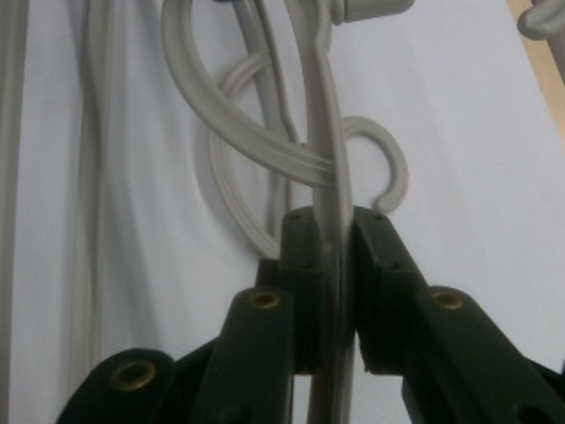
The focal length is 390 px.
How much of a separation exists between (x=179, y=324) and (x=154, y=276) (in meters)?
0.024

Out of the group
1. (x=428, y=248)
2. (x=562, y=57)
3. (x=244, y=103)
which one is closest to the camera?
(x=244, y=103)

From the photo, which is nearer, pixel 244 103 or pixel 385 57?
pixel 244 103

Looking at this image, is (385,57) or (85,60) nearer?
(85,60)

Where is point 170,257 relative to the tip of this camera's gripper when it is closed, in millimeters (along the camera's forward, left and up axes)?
(67, 64, -14)

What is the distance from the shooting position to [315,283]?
0.239 ft

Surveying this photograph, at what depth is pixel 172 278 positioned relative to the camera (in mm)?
177

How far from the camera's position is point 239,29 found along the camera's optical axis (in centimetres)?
22.6

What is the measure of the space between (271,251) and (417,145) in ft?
0.460

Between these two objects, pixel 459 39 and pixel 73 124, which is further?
pixel 459 39

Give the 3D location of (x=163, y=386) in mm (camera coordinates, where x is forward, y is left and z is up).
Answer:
(52, 16, -24)

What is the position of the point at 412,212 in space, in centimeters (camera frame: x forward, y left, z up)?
(24.7, -8.5, -0.1)

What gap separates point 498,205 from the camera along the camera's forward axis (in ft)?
0.936

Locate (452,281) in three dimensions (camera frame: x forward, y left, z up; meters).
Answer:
(0.248, -0.112, -0.046)

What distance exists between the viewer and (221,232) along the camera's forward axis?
19.2 cm

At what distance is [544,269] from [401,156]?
0.155m

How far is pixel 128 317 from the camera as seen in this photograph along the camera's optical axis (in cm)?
16.6

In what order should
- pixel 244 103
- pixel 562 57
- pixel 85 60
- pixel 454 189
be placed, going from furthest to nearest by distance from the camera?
pixel 562 57, pixel 454 189, pixel 244 103, pixel 85 60

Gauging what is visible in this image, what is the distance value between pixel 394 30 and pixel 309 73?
8.59 inches

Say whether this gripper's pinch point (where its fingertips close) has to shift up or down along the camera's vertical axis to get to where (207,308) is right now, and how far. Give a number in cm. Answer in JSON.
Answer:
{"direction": "down", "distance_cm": 3.8}

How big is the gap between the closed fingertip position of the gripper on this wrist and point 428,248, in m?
0.158

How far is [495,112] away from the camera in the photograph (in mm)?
313

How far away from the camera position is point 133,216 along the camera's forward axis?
0.580 feet

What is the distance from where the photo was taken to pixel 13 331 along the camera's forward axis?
0.487ft

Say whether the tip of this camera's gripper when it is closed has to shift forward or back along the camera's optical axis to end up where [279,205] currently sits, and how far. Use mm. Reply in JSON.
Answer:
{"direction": "forward", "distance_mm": 94}

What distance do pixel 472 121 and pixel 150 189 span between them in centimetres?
24.8

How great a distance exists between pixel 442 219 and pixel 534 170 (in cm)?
12.6
